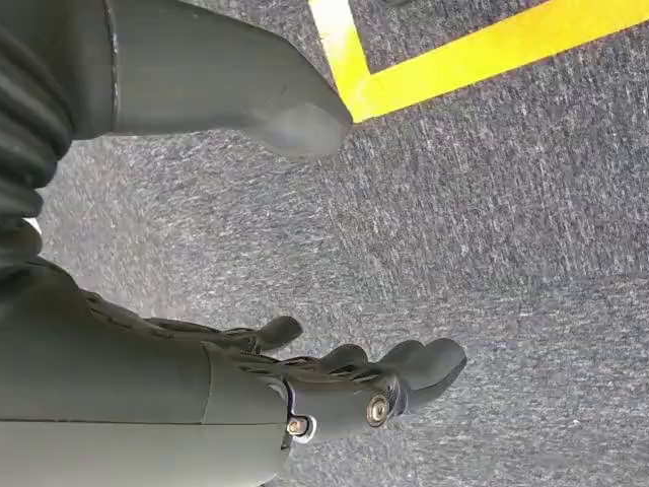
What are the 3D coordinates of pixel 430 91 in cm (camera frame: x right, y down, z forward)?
(15.3, -21.8, 62.3)

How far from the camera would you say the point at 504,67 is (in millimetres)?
564

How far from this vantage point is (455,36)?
58.1 cm

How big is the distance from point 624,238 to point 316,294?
529mm

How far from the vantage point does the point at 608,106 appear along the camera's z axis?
0.520 meters

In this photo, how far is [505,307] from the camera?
2.240ft

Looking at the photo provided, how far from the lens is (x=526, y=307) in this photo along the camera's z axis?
26.17 inches

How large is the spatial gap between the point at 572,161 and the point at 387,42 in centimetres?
30.6

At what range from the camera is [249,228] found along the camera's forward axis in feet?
2.961

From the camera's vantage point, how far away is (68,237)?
1268 millimetres

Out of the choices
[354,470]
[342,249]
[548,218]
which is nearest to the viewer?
[548,218]

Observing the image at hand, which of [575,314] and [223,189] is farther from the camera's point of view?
[223,189]

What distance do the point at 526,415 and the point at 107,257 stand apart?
1071 millimetres

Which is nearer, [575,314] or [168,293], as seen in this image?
[575,314]

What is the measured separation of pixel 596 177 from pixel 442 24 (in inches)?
11.32

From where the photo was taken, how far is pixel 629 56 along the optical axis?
49.2cm

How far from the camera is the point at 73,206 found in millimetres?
1200

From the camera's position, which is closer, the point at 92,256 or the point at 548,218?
the point at 548,218

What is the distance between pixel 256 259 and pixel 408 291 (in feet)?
1.098

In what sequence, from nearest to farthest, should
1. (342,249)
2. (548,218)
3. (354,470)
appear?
1. (548,218)
2. (342,249)
3. (354,470)

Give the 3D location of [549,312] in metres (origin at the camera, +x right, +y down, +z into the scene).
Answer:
(0.343, 0.106, 0.649)

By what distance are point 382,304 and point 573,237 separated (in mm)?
339

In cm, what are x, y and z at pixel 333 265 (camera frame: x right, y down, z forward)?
(1.7, 4.1, 82.6)
